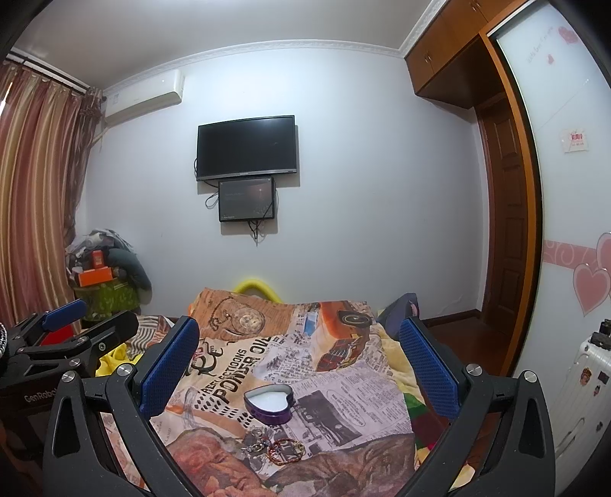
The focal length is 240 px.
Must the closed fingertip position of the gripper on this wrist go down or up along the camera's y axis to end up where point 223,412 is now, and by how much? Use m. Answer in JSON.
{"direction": "down", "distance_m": 0.274}

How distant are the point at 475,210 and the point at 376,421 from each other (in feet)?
6.930

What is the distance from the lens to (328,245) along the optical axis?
1.688 metres

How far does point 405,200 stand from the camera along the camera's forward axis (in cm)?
165.8

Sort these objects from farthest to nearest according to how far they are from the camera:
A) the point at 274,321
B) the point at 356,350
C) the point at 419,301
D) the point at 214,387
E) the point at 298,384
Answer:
the point at 419,301 → the point at 274,321 → the point at 356,350 → the point at 298,384 → the point at 214,387

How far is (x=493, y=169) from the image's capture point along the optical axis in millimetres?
1443

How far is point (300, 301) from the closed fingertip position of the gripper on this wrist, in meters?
1.638

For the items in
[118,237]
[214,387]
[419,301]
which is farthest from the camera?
[419,301]

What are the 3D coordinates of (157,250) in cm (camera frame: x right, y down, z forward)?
(-113.3, -2.0, 165.8)

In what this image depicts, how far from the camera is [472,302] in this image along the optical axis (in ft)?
5.911

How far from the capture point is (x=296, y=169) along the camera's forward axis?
155.1 centimetres

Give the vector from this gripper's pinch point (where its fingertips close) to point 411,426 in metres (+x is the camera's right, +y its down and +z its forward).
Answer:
(0.205, 0.277, 0.176)

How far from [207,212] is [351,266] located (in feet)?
3.733

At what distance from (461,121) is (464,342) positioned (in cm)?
197.7

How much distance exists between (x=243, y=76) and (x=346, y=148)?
1052mm

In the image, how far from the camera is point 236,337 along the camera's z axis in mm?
765

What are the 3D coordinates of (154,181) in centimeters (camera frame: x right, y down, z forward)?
(-116.3, -58.3, 159.3)

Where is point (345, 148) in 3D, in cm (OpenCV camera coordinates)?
(34.5, -77.0, 159.8)

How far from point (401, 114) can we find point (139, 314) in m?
2.794

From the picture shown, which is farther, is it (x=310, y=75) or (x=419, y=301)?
(x=419, y=301)

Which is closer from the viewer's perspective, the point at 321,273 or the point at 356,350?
the point at 356,350

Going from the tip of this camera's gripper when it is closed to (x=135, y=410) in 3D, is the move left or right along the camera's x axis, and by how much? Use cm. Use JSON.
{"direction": "left", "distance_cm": 5.2}

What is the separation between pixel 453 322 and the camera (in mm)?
1807

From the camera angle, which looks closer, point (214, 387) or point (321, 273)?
point (214, 387)

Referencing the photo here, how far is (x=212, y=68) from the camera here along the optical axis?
146.8 cm

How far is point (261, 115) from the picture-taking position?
1.551 metres

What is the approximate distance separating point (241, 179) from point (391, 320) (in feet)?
4.746
